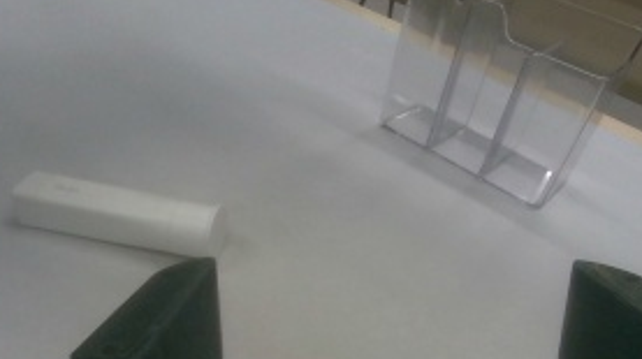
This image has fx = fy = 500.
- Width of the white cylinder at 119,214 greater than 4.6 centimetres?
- No
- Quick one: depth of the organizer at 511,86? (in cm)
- 29 centimetres
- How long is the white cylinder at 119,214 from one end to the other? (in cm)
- 9 centimetres
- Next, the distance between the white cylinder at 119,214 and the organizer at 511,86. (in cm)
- 22 centimetres
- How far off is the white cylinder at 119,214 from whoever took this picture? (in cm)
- 22 centimetres
